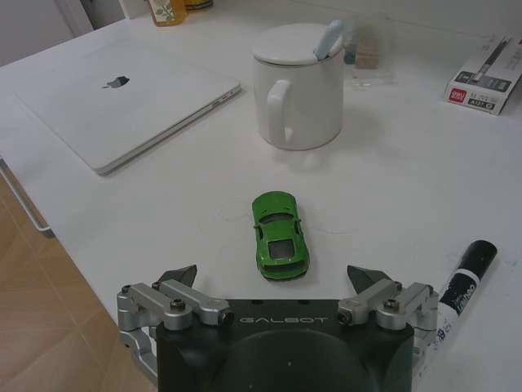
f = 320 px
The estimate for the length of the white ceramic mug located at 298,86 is 12 cm.
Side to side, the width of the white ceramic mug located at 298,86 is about 9 cm.
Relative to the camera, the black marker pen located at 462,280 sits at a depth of 21 cm.
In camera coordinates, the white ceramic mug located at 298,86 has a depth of 28 cm.
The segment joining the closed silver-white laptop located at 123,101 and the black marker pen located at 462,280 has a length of 41 cm.
